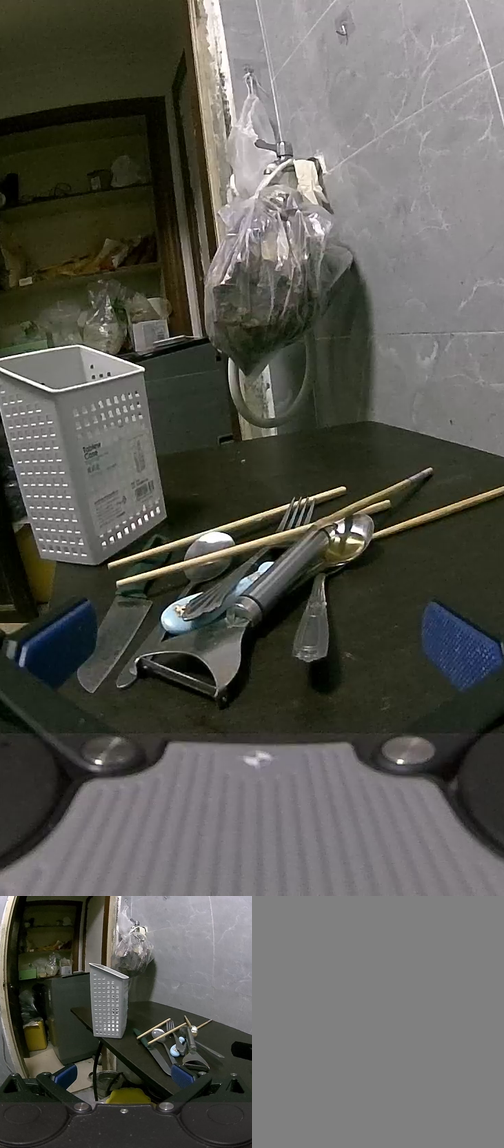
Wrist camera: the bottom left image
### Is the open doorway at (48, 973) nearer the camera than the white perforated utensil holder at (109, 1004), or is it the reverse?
white perforated utensil holder

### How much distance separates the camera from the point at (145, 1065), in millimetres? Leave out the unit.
241

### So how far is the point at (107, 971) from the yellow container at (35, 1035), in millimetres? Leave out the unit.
1531

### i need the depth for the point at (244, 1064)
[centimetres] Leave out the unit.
22.8

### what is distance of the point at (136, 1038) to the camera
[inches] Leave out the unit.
13.7

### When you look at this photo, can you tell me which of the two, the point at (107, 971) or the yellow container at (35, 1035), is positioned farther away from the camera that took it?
yellow container at (35, 1035)

